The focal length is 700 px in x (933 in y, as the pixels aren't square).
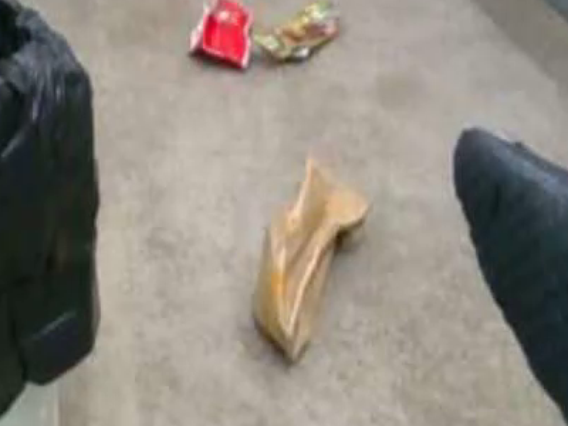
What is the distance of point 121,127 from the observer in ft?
2.954

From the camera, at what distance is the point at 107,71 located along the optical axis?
1010 mm

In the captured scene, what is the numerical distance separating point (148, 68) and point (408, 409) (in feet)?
1.898

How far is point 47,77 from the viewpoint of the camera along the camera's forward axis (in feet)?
1.160

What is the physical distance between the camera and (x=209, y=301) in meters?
0.686

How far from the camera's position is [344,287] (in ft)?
2.358

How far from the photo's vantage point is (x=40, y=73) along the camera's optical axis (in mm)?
353

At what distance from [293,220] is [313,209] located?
0.150 ft

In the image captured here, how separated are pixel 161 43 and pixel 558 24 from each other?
63.4cm

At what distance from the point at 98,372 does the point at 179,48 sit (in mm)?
558

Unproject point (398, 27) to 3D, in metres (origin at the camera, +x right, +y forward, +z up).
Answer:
(0.178, 1.164, 0.225)

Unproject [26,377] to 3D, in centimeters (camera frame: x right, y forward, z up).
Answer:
(-15.1, 39.4, -7.4)

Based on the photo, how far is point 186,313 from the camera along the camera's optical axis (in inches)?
26.37

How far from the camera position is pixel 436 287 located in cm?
73.2

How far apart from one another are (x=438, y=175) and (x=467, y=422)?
303mm

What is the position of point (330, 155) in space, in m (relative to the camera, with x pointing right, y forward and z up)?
(0.053, 0.885, 0.054)

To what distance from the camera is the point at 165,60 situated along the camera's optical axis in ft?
3.419

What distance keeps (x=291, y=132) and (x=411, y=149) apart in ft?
0.478
